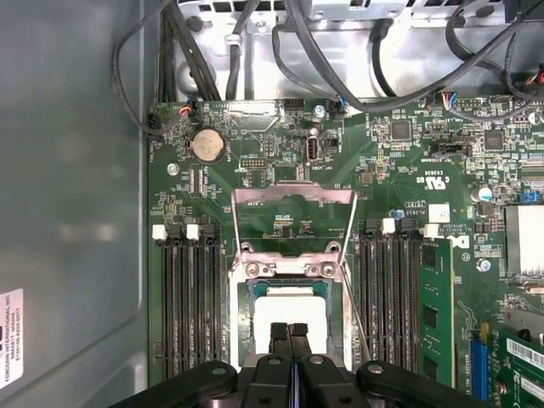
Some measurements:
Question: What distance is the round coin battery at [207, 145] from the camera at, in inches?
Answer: 8.3 inches

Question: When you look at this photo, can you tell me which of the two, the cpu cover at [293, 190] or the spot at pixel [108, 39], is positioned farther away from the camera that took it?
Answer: The cpu cover at [293, 190]

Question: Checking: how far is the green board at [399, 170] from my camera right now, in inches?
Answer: 8.4 inches

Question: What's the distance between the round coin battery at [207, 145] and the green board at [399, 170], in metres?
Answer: 0.122 metres

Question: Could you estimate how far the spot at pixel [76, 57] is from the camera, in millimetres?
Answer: 146 millimetres

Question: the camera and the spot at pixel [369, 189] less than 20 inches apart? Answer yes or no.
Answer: Yes

